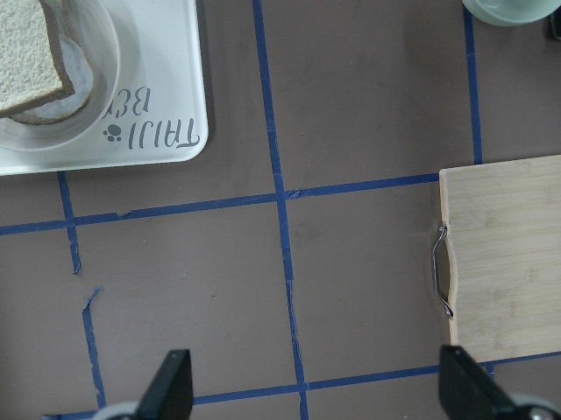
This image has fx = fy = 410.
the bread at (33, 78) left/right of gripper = left
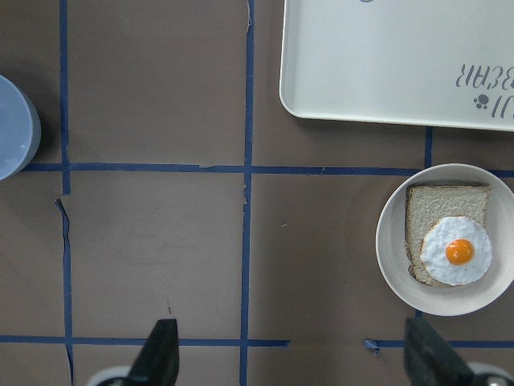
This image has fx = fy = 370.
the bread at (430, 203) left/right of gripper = right
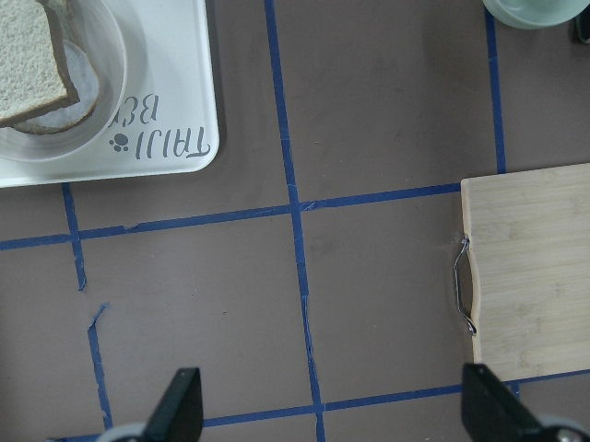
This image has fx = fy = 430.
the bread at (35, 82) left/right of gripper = left
